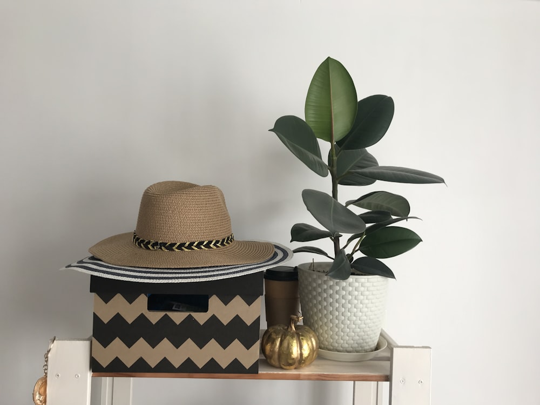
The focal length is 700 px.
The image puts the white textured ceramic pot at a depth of 1.3 m.
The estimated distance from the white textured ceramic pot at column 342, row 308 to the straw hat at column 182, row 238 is 0.3 m.
